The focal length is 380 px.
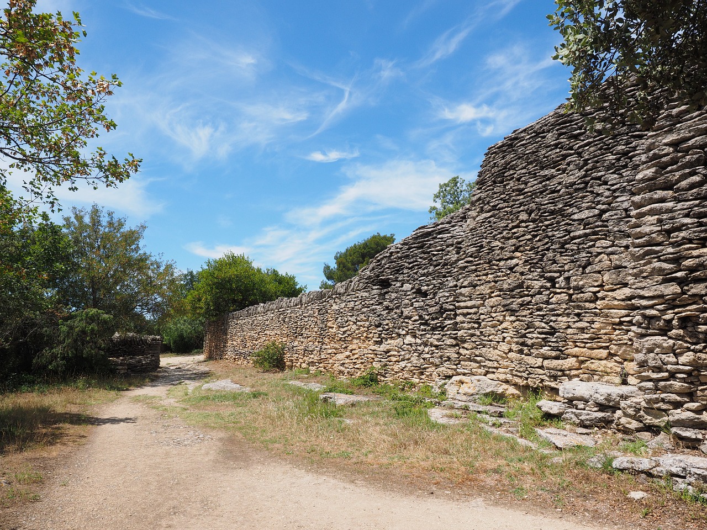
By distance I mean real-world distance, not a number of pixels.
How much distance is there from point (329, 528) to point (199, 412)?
6.98 m

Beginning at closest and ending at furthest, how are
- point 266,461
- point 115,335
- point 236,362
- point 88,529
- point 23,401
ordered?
point 88,529 → point 266,461 → point 23,401 → point 115,335 → point 236,362

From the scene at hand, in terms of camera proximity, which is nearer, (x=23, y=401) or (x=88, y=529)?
(x=88, y=529)

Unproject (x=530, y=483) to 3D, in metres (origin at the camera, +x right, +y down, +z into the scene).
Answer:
(2.08, 2.57, 4.52)

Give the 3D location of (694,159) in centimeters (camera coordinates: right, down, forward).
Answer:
(436, -135, 493)

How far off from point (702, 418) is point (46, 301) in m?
17.6

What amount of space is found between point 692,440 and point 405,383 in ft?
22.4

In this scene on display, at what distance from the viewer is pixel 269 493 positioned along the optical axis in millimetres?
4766

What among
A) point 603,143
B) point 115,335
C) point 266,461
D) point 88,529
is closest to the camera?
point 88,529

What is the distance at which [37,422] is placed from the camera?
314 inches

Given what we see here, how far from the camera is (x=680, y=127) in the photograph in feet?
16.7

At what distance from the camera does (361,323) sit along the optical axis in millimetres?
12891

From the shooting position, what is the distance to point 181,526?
3947mm

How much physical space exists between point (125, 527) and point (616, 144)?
9.08 m

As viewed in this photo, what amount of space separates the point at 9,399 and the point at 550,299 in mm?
13289

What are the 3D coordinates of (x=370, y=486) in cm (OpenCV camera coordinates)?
(21, 280, 487)

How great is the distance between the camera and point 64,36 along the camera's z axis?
6996 millimetres

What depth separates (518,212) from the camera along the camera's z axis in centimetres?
836

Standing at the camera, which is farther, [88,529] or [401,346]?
[401,346]

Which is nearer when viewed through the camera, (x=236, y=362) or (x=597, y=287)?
(x=597, y=287)

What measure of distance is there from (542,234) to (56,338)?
15.9 metres

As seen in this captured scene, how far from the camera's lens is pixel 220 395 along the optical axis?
39.1 ft

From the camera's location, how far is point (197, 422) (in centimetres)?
868
